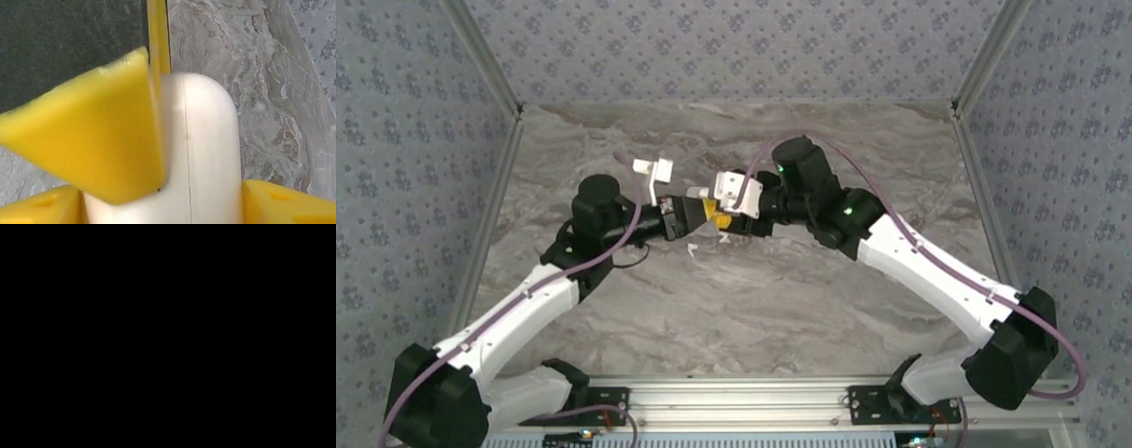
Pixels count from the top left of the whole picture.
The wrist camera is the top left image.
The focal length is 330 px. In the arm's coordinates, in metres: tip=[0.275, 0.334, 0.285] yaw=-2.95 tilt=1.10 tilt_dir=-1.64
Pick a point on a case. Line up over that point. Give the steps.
Case: pixel (186, 166)
Spot straight below the gripper: (162, 197)
Offset right in the picture ~ -0.001 m
Offset up in the picture ~ 0.004 m
Picture right, in the arm's axes = (cos(yaw), sin(yaw)) = (cos(-2.95), sin(-2.95)) = (-0.982, -0.190)
Picture up, in the arm's axes = (-sin(yaw), cos(yaw)) = (0.190, -0.982)
Move = offset right * picture right + offset up * picture up = -0.001 * (-0.982, -0.190) + 0.004 * (0.190, -0.982) = (0.002, -0.004) m
Goal = tip + move = (0.275, 0.334) + (0.002, -0.004) = (0.277, 0.330) m
Length of the move = sqrt(0.002**2 + (-0.004)**2) = 0.004 m
Lined up before moving (within 0.02 m)? 0.004 < 0.02, so yes
